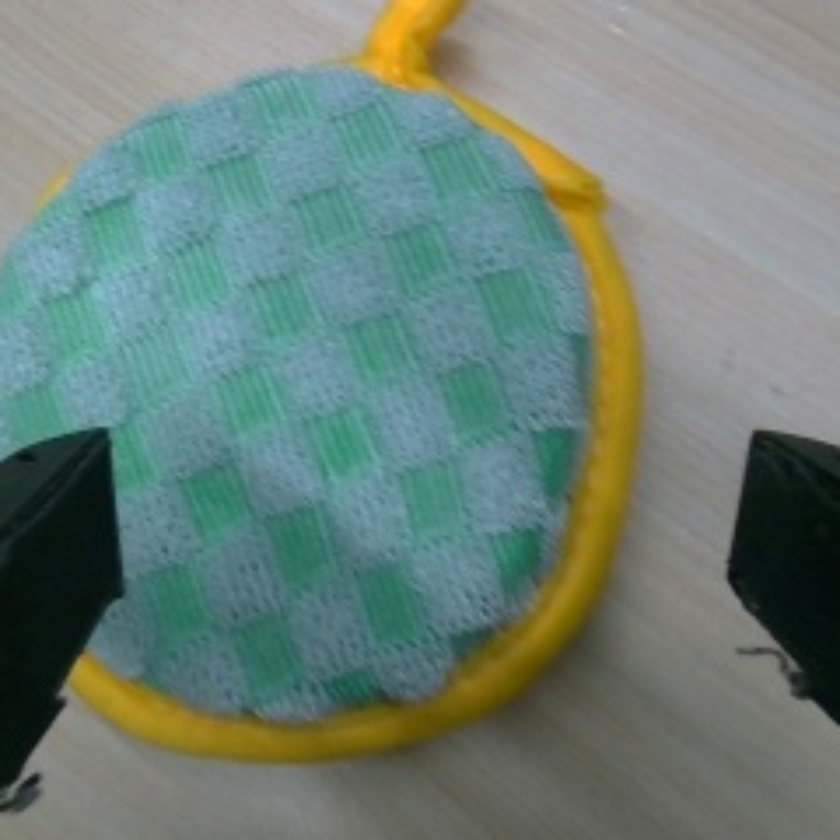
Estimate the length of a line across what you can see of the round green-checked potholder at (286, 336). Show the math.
Real size ≈ 11.2 cm
Opposite edges: (174, 108), (474, 717)
Apparent size = √((474 − 174)² + (717 − 108)²) = 679 px
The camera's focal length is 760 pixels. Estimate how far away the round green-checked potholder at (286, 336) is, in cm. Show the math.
Distance = focal length × real size / apparent size = 760 × 11.2 / 679 = 12.5 cm
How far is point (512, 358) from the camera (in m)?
0.114
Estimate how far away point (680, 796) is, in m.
0.127
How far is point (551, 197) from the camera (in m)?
0.134
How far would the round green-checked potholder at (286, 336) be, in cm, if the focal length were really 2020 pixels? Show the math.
Distance = focal length × real size / apparent size = 2020 × 11.2 / 679 = 33.3 cm
